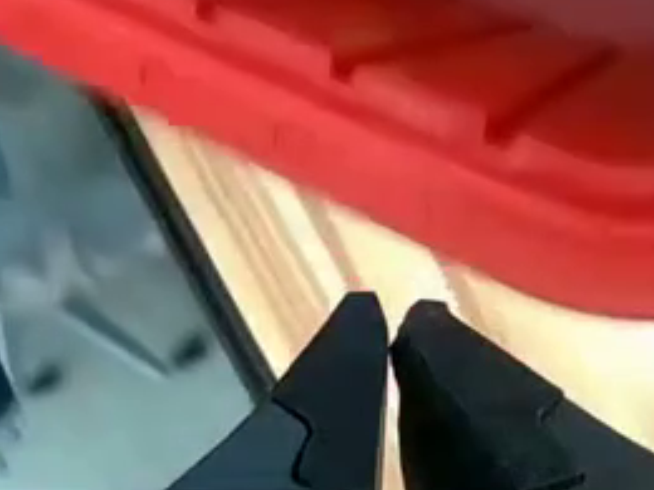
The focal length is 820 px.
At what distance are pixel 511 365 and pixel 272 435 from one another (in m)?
0.027

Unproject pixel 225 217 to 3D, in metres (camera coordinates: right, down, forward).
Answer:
(-0.049, -0.014, 0.397)

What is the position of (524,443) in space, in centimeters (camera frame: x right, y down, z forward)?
(1.6, 1.6, 6.7)

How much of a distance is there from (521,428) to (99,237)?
106.2 cm

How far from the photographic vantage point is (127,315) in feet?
5.132

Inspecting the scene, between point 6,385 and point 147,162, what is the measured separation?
0.784 meters

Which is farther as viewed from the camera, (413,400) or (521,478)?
(413,400)

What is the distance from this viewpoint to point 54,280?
3.305 feet

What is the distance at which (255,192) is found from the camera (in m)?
0.384

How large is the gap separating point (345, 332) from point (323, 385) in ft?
0.046

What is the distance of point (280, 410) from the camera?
0.237 feet

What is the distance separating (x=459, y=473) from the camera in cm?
7.4

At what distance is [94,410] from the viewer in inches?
66.13

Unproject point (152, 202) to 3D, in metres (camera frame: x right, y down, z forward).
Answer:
(-0.089, -0.022, 0.413)

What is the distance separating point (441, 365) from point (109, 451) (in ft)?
5.651

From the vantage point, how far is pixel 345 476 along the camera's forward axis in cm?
6.2

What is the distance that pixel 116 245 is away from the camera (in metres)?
1.125

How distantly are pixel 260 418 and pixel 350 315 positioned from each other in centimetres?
2.7

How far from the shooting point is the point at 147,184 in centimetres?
41.1
